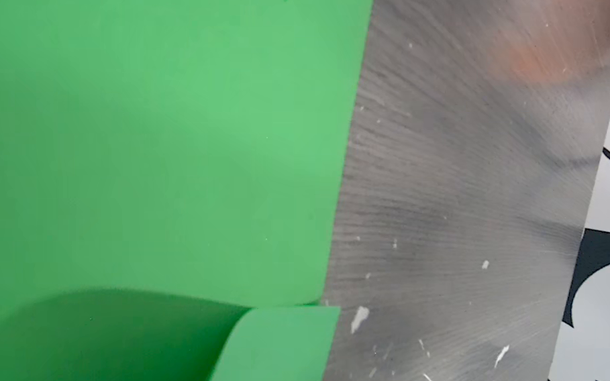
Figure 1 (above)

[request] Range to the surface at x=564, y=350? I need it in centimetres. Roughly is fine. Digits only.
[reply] 63
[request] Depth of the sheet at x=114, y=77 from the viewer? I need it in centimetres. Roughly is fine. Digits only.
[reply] 6
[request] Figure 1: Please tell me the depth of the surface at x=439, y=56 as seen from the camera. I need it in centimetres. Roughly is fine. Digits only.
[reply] 16
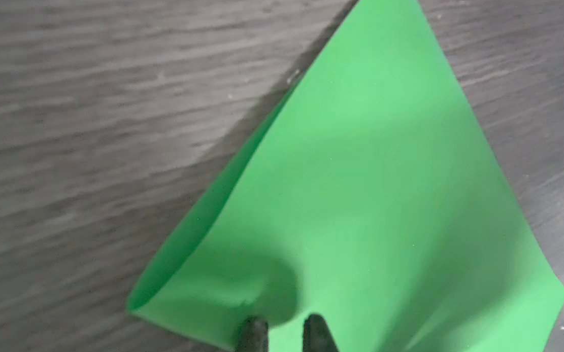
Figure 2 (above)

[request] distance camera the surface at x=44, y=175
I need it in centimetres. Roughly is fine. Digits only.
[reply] 6
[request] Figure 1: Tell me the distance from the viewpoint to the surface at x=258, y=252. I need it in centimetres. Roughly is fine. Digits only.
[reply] 10
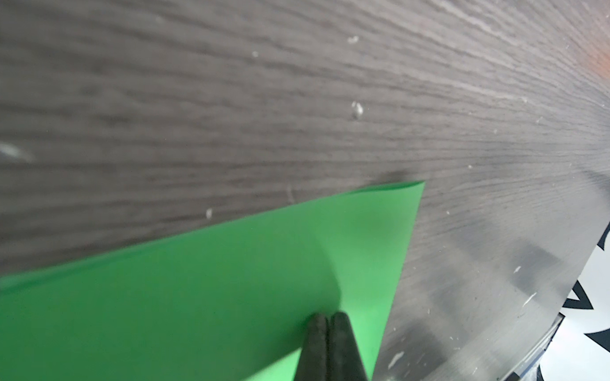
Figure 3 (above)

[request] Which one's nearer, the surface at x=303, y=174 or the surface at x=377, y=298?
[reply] surface at x=303, y=174
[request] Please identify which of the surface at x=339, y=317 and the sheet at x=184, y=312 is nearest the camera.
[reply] sheet at x=184, y=312
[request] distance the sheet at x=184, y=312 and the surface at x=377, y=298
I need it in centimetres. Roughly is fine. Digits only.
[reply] 7
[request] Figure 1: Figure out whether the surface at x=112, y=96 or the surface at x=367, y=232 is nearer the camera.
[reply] surface at x=112, y=96
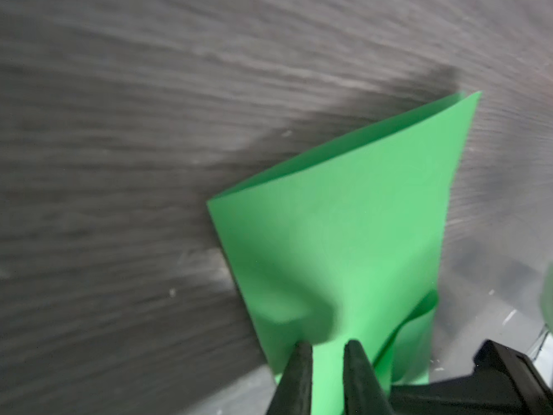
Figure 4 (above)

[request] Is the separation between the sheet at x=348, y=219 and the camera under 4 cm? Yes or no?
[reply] no
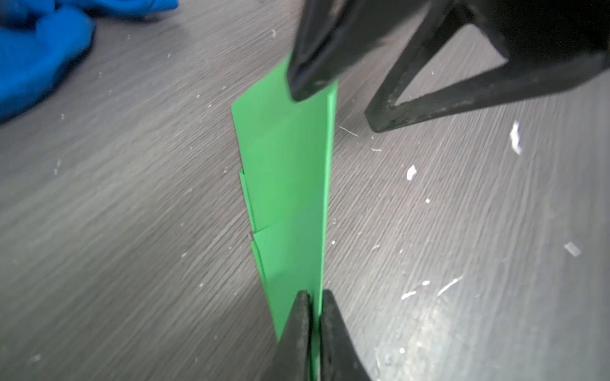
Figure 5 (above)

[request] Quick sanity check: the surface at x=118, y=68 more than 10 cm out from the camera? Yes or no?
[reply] yes
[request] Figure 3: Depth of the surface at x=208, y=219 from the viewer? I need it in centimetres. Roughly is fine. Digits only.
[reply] 6
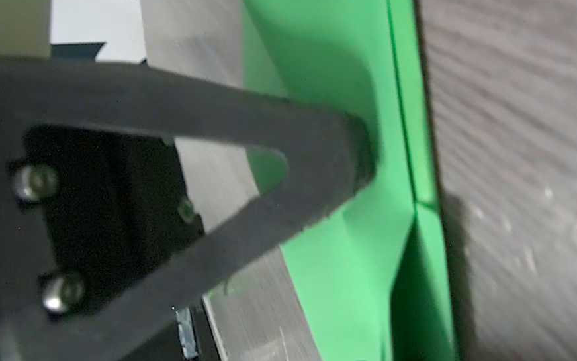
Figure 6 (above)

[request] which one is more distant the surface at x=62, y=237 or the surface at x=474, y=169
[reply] surface at x=62, y=237
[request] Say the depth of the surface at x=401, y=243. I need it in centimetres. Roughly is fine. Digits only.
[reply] 9
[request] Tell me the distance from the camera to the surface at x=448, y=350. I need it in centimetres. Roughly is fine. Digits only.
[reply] 8
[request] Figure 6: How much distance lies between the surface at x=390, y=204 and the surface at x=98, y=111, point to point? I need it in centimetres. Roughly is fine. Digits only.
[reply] 6
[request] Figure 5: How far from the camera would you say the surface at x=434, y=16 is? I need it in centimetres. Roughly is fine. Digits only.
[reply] 10
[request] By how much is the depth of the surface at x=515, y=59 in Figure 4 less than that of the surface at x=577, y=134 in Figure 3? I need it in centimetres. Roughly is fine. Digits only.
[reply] 7
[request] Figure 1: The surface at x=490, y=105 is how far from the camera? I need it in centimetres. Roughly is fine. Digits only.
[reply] 22
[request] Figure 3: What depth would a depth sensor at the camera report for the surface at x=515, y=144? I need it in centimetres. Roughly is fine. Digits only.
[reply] 13
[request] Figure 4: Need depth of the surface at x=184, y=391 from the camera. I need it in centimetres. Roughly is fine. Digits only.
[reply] 9
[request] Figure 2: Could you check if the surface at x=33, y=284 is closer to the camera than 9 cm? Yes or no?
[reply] yes
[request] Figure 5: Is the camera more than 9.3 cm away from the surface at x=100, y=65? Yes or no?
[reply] yes
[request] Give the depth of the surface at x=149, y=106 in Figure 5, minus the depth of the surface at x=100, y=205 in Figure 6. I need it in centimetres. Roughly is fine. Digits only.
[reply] 5
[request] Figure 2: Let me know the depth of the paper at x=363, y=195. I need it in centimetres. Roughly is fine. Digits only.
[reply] 10
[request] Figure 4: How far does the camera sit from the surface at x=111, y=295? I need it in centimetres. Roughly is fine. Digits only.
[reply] 7
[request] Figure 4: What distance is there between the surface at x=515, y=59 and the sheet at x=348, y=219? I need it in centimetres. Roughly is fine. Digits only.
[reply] 11
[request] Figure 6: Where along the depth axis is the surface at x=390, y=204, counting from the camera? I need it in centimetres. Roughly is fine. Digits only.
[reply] 9
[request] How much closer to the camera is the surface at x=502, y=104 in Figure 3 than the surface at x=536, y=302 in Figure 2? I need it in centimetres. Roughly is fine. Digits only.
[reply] 7
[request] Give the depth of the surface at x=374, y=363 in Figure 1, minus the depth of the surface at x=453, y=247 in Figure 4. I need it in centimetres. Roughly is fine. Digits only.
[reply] 3
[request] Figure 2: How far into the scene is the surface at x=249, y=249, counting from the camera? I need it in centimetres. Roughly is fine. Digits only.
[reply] 9
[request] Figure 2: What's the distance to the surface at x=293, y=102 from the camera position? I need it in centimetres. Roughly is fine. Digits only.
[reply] 8
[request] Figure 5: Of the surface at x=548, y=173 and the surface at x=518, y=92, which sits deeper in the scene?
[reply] surface at x=548, y=173
